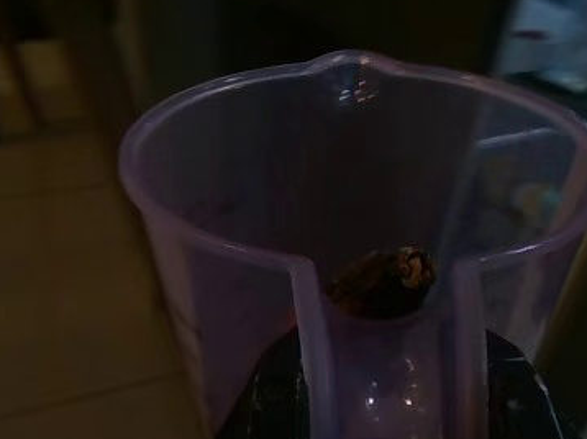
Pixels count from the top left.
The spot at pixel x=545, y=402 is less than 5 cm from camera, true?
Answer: No
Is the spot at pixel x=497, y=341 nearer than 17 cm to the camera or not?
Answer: Yes
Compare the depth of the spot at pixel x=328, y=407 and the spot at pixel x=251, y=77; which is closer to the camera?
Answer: spot at pixel x=328, y=407
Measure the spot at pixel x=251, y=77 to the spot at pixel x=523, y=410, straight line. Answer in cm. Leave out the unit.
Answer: 10.4
